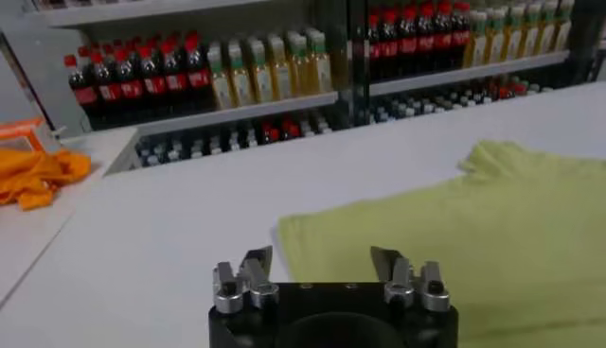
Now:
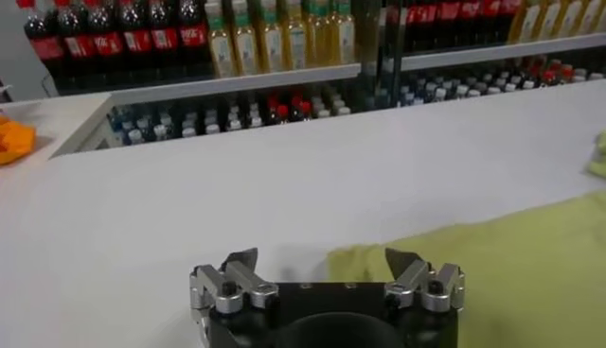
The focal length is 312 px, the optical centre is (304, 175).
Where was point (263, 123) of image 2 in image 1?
[258, 144]
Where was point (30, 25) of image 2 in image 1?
[73, 78]
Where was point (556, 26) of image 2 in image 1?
[503, 52]
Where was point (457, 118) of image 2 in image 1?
[388, 135]
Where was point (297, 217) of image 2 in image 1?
[267, 204]
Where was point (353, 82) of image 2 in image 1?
[334, 107]
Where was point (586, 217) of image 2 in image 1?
[444, 194]
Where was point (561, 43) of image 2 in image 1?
[511, 65]
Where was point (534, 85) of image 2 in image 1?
[492, 100]
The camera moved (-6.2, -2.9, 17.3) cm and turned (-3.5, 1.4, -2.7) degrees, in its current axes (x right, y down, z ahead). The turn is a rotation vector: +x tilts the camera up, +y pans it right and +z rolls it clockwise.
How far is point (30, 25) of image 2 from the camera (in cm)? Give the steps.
Same point in image 1: (73, 78)
Lens distortion: small
Without the rotation = (73, 78) rotated by (3.5, -1.4, 2.7) degrees = (61, 43)
Disparity in x = 61 − 30 = 31 px
Pixels from centre = 61 − 304 = -243 px
Depth = (focal length × move right − pixels from centre × move ahead) ÷ disparity = (312 × (-6.2) − (-243) × 17.3) ÷ 31 = (-1934.4 − (-4203.9)) ÷ 31 = 2269.5 ÷ 31 = 73.2 cm
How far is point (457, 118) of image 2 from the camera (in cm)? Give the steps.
Same point in image 1: (388, 135)
Lens distortion: small
Without the rotation = (388, 135) rotated by (3.5, -1.4, 2.7) degrees = (383, 120)
Disparity in x = 383 − 457 = -74 px
Pixels from centre = 383 − 304 = 79 px
Depth = (focal length × move right − pixels from centre × move ahead) ÷ disparity = (312 × (-6.2) − 79 × 17.3) ÷ (-74) = (-1934.4 − 1366.7) ÷ (-74) = -3301.1 ÷ (-74) = 44.6 cm
